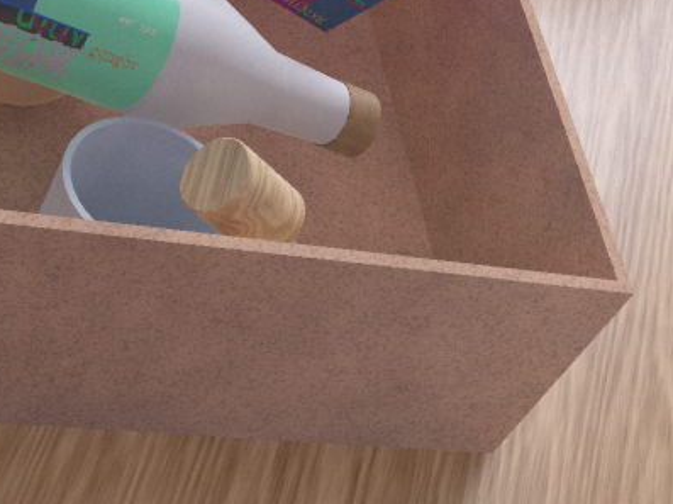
Operator: I want to know how far the cylinder at (241, 194) is from the bottle at (72, 12). Tell me briefly.
Robot: The estimated distance from the bottle at (72, 12) to the cylinder at (241, 194) is 9.2 cm.
Operator: I'd like the distance from the camera to the cylinder at (241, 194). Tell me briefly.
Robot: The distance from the camera to the cylinder at (241, 194) is 58.7 cm.
Operator: I want to know how far pixel (611, 218) is from the camera. Tell me briefly.
Robot: From the viewpoint of this photo, pixel (611, 218) is 85.0 cm away.
Operator: Of the two, pixel (450, 5) and the bottle at (72, 12), which one is farther back? Tell me briefly.
Robot: From the camera's viewpoint, the farther of pixel (450, 5) and the bottle at (72, 12) is pixel (450, 5).
Operator: Straight-line distance, pixel (168, 73) to pixel (450, 5)? Tell me briefly.
Robot: The 3D distance between pixel (168, 73) and pixel (450, 5) comes to 20.5 cm.
Operator: How far apart, point to point, are pixel (170, 136) and pixel (461, 175)? Tell me briefly.
Robot: Measured point to point, pixel (170, 136) and pixel (461, 175) are 16.5 cm apart.
Operator: Checking: how far is pixel (461, 175) from my camera right now? Tell me briefly.
Robot: The depth of pixel (461, 175) is 75.7 cm.
Operator: Pixel (168, 73) is how far from the camera? Tell me briefly.
Robot: From the lens, pixel (168, 73) is about 62.6 cm away.
